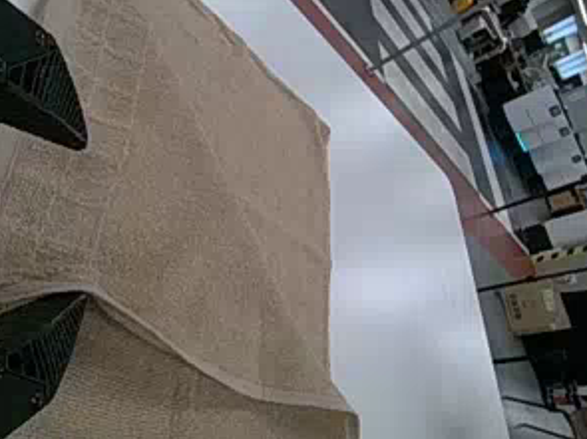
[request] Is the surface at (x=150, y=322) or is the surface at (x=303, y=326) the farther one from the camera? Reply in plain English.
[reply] The surface at (x=303, y=326) is the farther one.
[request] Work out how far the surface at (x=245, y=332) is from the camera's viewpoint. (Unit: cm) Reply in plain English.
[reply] Maybe 31.6 cm.
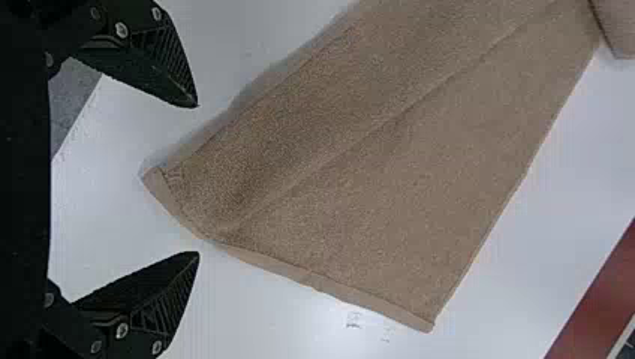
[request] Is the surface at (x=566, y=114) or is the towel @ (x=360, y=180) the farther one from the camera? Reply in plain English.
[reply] The surface at (x=566, y=114) is the farther one.
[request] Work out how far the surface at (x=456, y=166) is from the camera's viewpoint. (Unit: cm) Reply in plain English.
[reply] Maybe 32.8 cm.
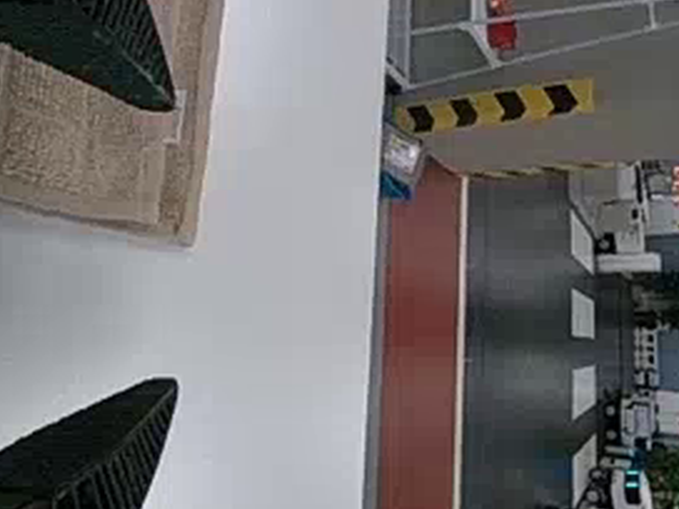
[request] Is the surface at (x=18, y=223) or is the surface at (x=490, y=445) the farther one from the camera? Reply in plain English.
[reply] The surface at (x=490, y=445) is the farther one.
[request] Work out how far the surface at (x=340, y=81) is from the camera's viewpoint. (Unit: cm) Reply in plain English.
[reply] Maybe 41.4 cm.
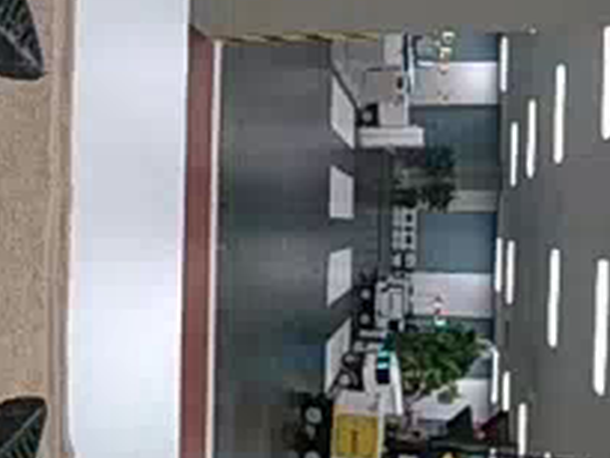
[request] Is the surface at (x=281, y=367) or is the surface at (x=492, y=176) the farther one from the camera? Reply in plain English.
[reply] The surface at (x=492, y=176) is the farther one.
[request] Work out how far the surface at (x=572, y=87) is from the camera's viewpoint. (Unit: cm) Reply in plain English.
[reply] Maybe 779.6 cm.
